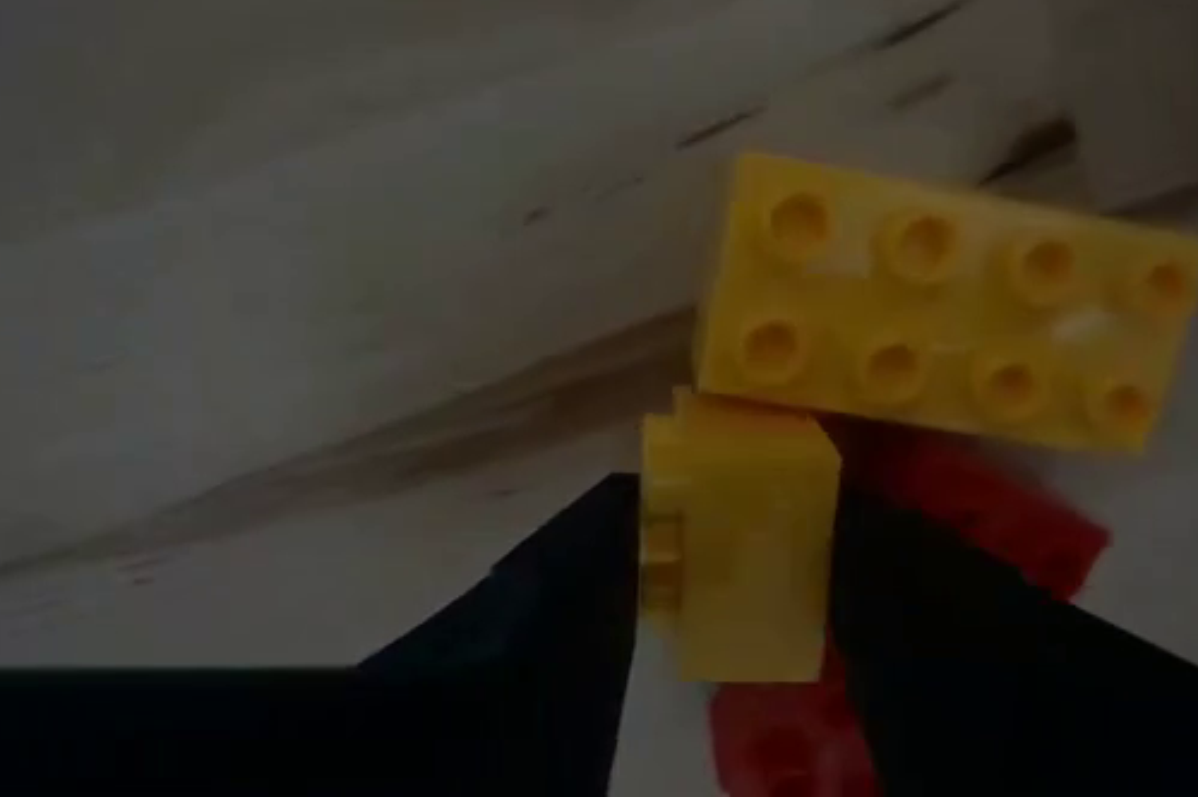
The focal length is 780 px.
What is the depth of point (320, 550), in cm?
13.0
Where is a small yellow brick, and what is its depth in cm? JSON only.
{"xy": [949, 308], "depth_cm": 10.1}
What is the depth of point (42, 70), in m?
0.110
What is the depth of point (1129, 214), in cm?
12.0
